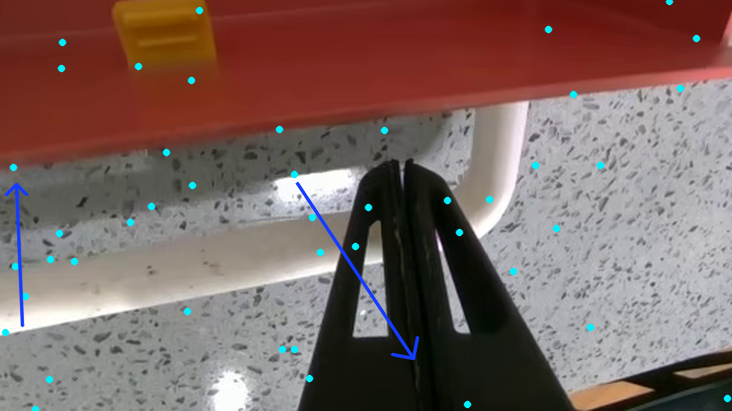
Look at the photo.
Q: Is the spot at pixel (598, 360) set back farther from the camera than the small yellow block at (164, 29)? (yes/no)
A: Yes
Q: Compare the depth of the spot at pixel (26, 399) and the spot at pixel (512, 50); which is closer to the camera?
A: The spot at pixel (512, 50)
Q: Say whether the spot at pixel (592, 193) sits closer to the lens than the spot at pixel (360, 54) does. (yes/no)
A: No
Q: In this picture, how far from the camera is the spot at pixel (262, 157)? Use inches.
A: 5.4 in
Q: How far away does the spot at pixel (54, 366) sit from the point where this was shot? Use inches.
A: 6.0 in
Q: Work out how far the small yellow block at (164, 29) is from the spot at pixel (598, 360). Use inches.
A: 9.1 in
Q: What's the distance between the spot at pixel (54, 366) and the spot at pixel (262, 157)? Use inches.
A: 3.8 in
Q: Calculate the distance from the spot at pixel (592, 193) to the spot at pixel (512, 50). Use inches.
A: 4.2 in
